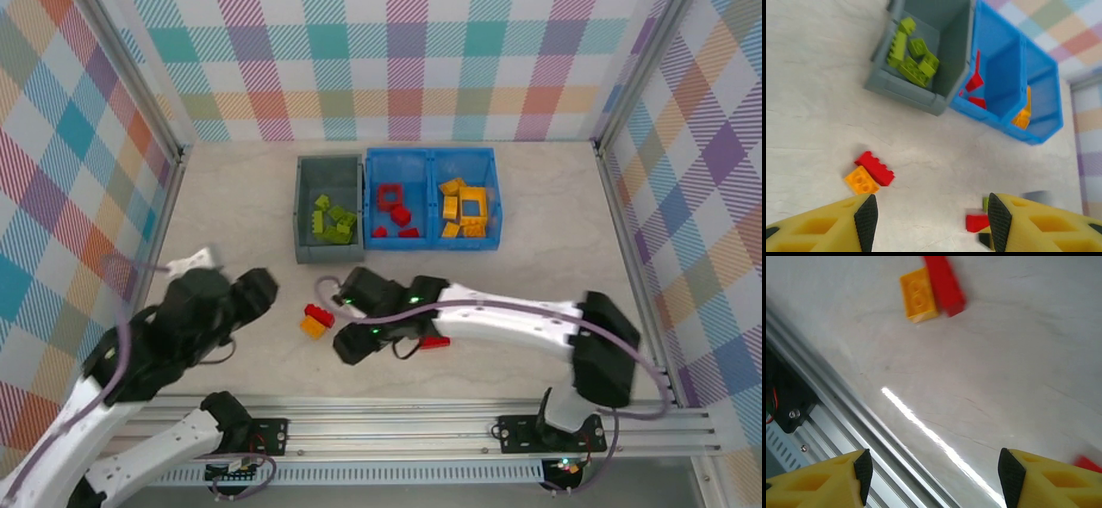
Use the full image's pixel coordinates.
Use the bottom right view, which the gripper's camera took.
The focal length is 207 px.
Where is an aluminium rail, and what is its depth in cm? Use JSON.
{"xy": [835, 408], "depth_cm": 27.2}
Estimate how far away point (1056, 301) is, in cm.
19.8
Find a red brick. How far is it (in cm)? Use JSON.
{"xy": [944, 283], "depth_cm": 19.7}
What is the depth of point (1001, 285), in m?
0.21
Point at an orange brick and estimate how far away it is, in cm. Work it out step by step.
Location: (919, 295)
Endpoints: (910, 272), (924, 320)
Size in the image = sqrt((924 - 910)^2 + (320 - 272)^2) = 50 px
True size ≈ 5.0 cm
Distance = focal length * true size / size in the image = 207 * 5.0 / 50 = 20.7 cm
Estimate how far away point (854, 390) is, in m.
0.26
